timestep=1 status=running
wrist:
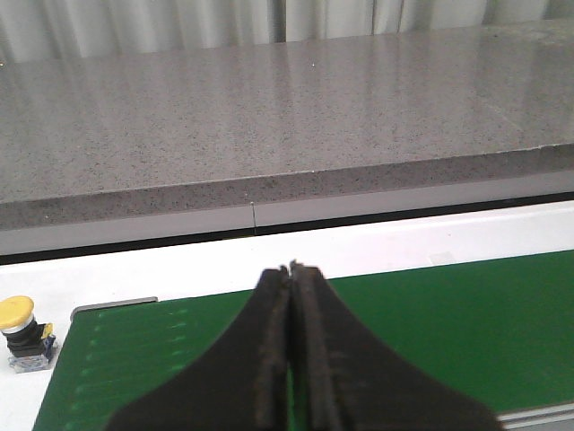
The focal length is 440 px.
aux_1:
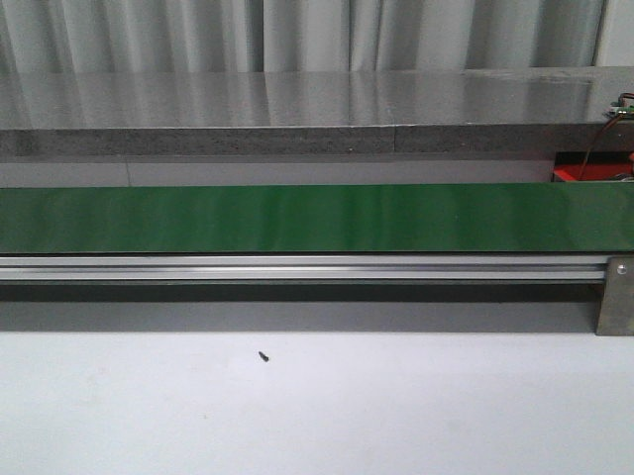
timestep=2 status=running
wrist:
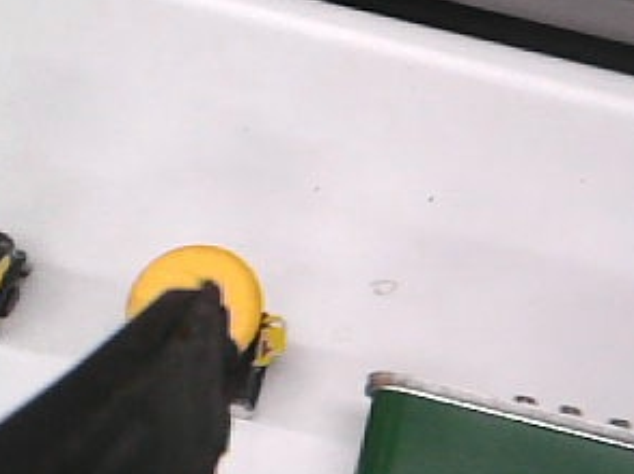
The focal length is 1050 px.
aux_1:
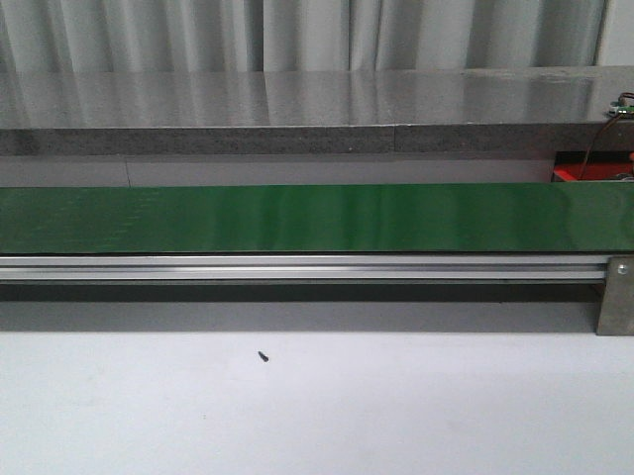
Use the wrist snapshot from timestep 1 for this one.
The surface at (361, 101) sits 73.1 cm from the camera.
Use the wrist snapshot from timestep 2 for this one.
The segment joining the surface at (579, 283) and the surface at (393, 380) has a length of 11.4 cm.
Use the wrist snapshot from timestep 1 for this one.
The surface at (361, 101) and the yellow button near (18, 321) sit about 56.2 cm from each other.
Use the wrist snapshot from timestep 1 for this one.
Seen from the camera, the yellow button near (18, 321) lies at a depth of 40.4 cm.
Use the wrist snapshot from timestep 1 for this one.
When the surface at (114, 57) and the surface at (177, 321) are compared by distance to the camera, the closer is the surface at (177, 321).
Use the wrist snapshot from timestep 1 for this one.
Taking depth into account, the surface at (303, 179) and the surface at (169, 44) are 69.3 cm apart.
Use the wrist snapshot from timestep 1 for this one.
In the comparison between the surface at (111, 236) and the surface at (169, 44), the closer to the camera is the surface at (111, 236).
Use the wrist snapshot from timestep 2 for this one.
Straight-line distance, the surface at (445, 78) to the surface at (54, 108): 15.3 cm.
